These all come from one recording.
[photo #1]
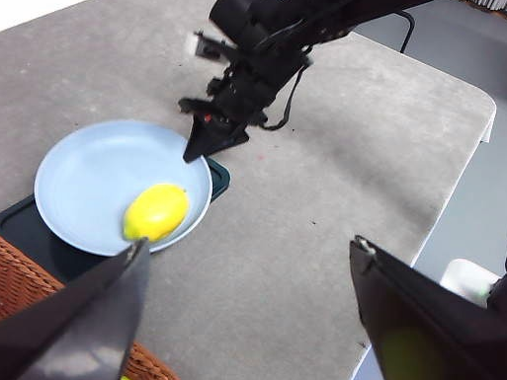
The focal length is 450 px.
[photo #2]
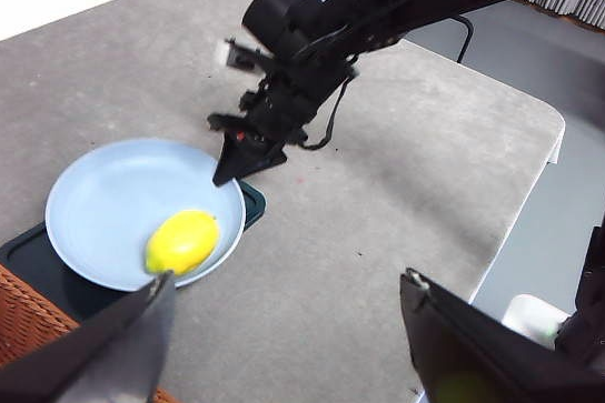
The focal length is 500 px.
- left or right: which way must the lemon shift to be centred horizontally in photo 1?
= right
